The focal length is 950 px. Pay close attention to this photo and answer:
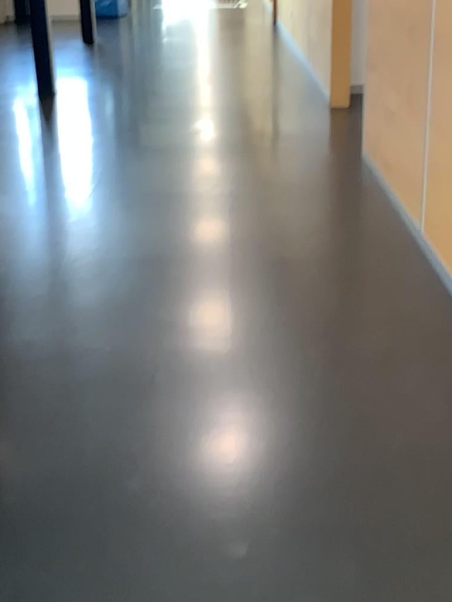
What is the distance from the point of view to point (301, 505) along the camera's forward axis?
8.64 feet

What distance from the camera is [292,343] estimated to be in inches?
141

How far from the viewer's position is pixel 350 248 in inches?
177

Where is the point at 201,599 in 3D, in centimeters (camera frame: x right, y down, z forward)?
(-6, 69, 230)

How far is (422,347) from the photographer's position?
138 inches

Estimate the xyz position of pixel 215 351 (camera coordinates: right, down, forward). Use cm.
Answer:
(-4, 18, 351)

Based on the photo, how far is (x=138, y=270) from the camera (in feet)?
14.0

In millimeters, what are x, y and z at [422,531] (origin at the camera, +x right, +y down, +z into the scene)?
(508, 593, 2515)

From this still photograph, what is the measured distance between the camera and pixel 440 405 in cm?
311

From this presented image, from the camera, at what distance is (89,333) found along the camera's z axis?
369 cm

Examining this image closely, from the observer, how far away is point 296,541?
8.19 feet

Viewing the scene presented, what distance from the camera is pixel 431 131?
4.04m
